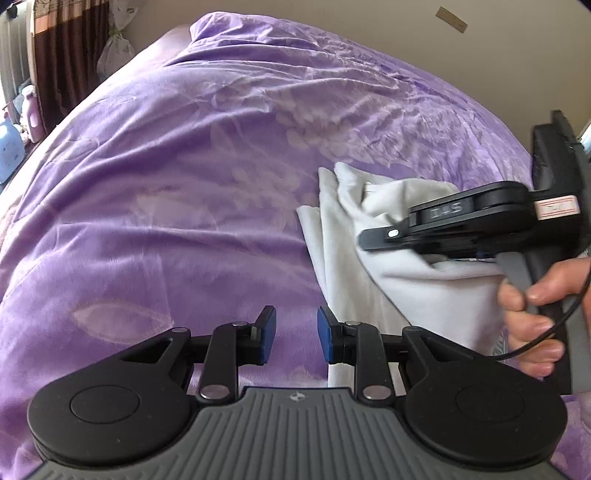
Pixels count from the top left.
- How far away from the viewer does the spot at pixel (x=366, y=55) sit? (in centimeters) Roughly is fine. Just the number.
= 74
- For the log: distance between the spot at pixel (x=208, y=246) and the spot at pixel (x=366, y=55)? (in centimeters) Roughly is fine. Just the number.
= 89
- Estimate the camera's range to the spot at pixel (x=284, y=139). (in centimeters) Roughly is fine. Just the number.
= 34
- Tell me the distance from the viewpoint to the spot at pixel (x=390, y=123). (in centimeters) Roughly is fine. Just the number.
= 48
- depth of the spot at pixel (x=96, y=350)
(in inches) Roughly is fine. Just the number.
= 5
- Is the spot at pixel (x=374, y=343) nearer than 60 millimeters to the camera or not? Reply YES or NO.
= NO
